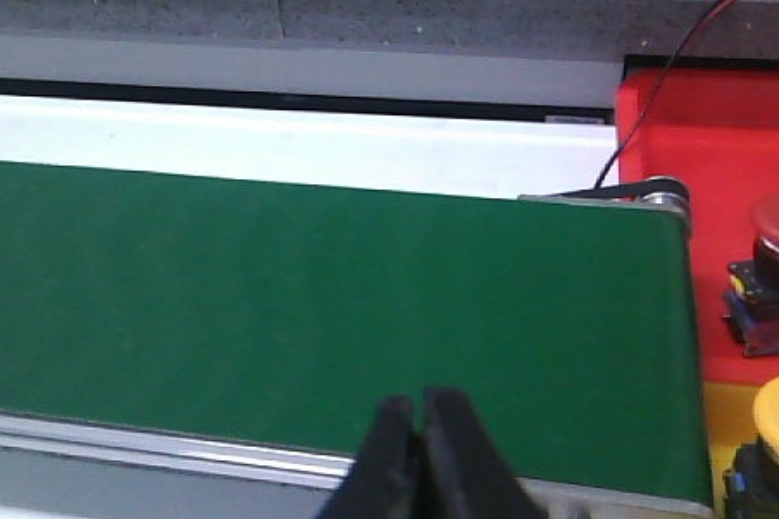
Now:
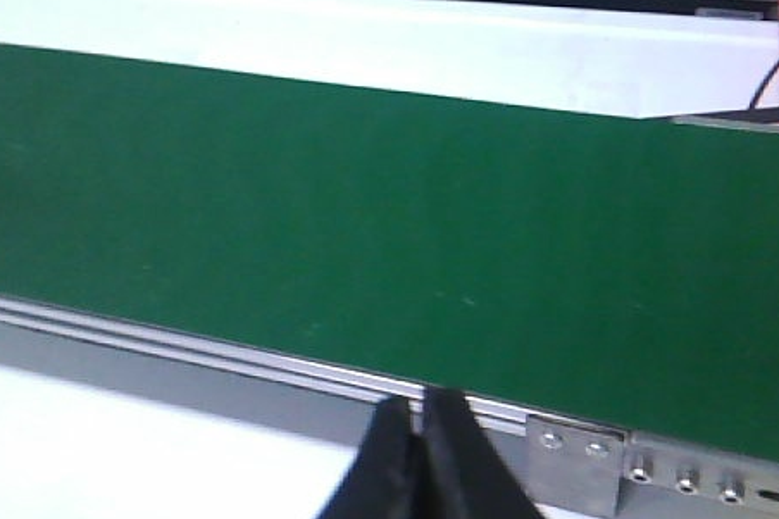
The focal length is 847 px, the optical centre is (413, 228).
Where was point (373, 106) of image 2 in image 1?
[241, 194]
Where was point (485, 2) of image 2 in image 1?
[355, 113]
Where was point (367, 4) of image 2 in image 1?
[243, 116]
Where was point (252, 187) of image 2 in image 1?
[118, 270]
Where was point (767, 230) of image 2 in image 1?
[604, 288]
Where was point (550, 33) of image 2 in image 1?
[415, 138]
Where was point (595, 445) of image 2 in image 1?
hidden
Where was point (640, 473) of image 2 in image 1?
hidden
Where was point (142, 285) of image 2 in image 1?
out of view
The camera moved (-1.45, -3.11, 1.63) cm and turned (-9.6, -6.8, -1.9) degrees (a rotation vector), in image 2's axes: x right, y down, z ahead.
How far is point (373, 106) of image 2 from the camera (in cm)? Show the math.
Match in image 1: (241, 194)
Lens distortion: small
Without the rotation = (241, 194) rotated by (9.6, 6.8, 1.9) degrees = (345, 47)
Shift in y = 47 − 106 = -59 px
Pixels from centre = 47 − 228 = -181 px
Depth = (focal length × move down − pixels from centre × move ahead) / shift = (847 × (-3.11) − (-181) × 1.63) / (-59) = (-2634.17 − (-295.03)) / (-59) = -2339.14 / (-59) = 39.6 cm
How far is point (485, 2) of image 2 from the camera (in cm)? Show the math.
Match in image 1: (355, 113)
Lens distortion: small
Without the rotation = (355, 113) rotated by (9.6, 6.8, 1.9) degrees = (462, -37)
Shift in y = -37 − 2 = -39 px
Pixels from centre = -37 − 228 = -265 px
Depth = (focal length × move down − pixels from centre × move ahead) / shift = (847 × (-3.11) − (-265) × 1.63) / (-39) = (-2634.17 − (-431.95)) / (-39) = -2202.22 / (-39) = 56.5 cm
